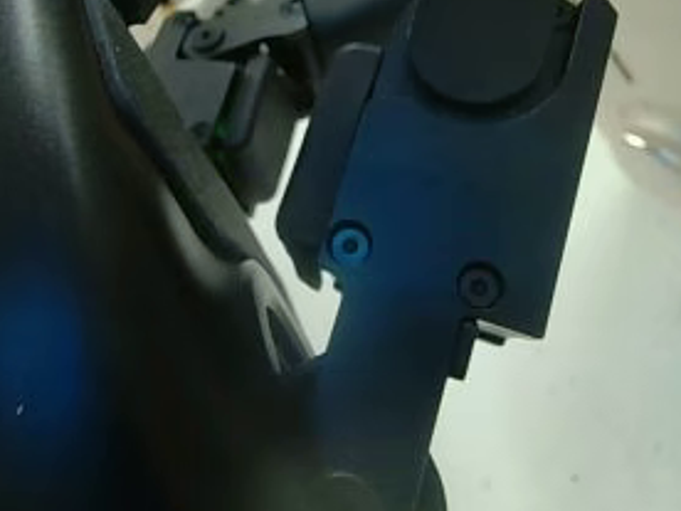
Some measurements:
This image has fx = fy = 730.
Query: Depth reading at the spot at pixel (625, 327)? Measure in cm.
Result: 24.6 centimeters
Query: which is nearer, the spot at pixel (637, 146) or the spot at pixel (460, 435)
Result: the spot at pixel (637, 146)
Query: Find the distance between the little knob located at (667, 146) and the camera. Measure in cm.
Result: 20.5 centimeters
Query: Straight-line distance, the spot at pixel (662, 472) to the little knob located at (667, 146)? Measure in cm.
Result: 8.7 centimeters
Query: What distance is the spot at pixel (657, 418) from the camera at? Measure in cm.
Result: 21.9 centimeters
Query: Estimate depth: the spot at pixel (662, 472). Measure in cm.
Result: 20.9 centimeters
